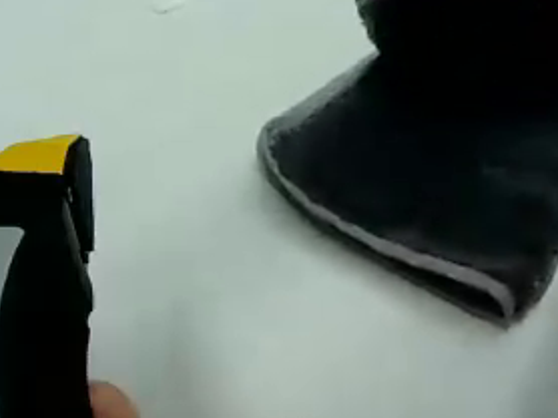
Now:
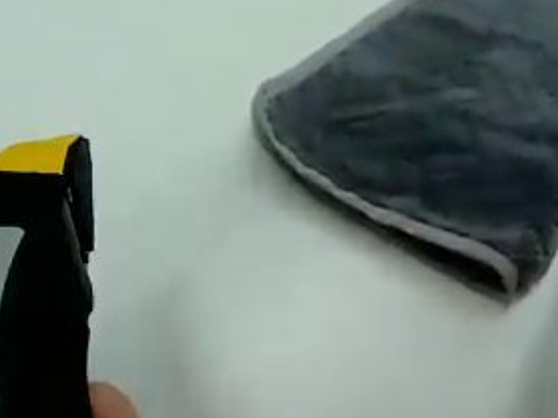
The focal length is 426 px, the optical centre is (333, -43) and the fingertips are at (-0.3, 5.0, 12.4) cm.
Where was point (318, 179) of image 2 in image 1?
[322, 213]
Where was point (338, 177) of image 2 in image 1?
[341, 211]
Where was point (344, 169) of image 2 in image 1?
[347, 203]
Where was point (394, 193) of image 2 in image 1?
[396, 226]
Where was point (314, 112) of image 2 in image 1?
[318, 148]
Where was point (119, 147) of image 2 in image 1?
[125, 173]
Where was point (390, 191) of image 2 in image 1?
[392, 224]
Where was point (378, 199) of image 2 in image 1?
[381, 232]
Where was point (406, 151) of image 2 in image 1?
[407, 185]
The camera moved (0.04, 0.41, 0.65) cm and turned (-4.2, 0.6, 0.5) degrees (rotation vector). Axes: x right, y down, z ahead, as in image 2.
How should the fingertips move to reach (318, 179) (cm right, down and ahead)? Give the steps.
Same point in image 1: (322, 213)
Lens distortion: too large to triangulate
Estimated depth ≈ 17.0 cm
Right of the camera ≈ -0.7 cm
Down from the camera ≈ 9.8 cm
Offset = (right, down, depth) - fingertips = (-0.7, 9.8, 17.0) - (-0.3, 5.0, 12.4) = (-0.4, 4.8, 4.6) cm
Between the fingers? no
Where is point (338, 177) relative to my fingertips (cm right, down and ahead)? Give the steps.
Same point in image 1: (341, 211)
Lens distortion: too large to triangulate
Estimated depth ≈ 17.2 cm
Right of the camera ≈ 0.2 cm
Down from the camera ≈ 9.8 cm
Offset = (right, down, depth) - fingertips = (0.2, 9.8, 17.2) - (-0.3, 5.0, 12.4) = (0.5, 4.8, 4.8) cm
Between the fingers? no
